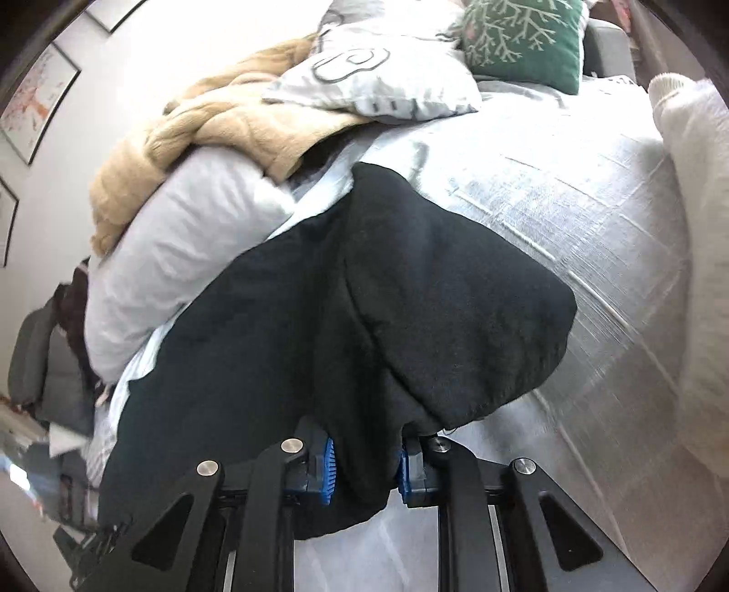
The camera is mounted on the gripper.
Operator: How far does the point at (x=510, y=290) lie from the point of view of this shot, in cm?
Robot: 12.3 cm
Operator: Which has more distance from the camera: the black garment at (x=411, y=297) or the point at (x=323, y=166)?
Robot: the point at (x=323, y=166)
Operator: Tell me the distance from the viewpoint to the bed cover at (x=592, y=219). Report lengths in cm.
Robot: 15.5 cm
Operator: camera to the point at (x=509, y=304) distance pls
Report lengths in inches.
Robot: 4.7 in
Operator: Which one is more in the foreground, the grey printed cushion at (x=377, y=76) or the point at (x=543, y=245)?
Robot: the point at (x=543, y=245)
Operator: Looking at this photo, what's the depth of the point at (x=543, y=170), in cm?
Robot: 20.3 cm
